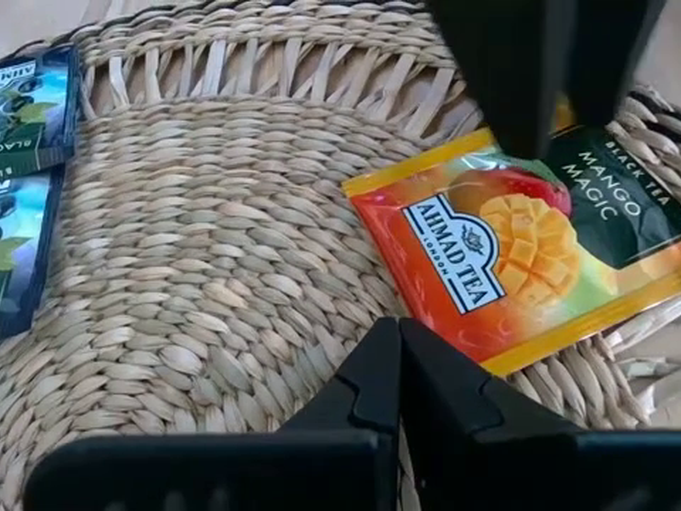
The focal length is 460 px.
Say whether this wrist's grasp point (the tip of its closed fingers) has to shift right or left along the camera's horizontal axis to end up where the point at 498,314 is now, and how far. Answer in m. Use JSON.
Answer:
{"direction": "right", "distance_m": 0.023}

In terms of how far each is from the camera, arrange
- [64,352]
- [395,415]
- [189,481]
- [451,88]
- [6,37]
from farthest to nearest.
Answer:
[6,37] → [451,88] → [64,352] → [395,415] → [189,481]

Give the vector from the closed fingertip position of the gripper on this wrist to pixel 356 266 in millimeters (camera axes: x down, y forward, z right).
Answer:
(-16, 15, -10)

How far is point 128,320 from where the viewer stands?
0.415 feet

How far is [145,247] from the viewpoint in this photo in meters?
0.138

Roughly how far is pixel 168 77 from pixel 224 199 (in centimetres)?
6.8

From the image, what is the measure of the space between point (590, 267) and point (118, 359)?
4.78 inches

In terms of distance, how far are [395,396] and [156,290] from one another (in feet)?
0.283

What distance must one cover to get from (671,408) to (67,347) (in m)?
0.147

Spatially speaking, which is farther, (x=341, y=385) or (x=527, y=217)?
(x=527, y=217)

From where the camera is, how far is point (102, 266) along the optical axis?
13.7 cm

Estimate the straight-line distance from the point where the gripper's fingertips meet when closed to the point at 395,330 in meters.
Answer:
0.013

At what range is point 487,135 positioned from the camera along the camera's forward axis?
136mm

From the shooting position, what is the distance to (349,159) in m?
0.143

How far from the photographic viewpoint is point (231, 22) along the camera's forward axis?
189 millimetres

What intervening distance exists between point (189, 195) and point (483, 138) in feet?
0.299

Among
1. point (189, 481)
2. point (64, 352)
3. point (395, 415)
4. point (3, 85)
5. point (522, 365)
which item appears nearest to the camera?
point (189, 481)

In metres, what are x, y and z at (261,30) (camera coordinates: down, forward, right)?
(-0.088, 0.183, -0.031)

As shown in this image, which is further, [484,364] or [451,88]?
[451,88]

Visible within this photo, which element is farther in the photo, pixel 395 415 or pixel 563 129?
pixel 563 129

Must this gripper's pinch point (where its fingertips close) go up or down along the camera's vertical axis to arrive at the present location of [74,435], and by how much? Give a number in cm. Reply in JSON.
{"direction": "down", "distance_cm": 2.4}

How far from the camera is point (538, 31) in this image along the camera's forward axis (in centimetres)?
8.5

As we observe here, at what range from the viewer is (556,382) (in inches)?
4.04

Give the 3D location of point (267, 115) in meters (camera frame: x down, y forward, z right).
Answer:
(-0.047, 0.158, -0.025)

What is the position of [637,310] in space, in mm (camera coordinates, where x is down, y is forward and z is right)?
(13, 106, 70)

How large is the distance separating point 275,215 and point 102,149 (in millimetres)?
72

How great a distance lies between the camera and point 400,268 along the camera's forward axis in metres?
0.118
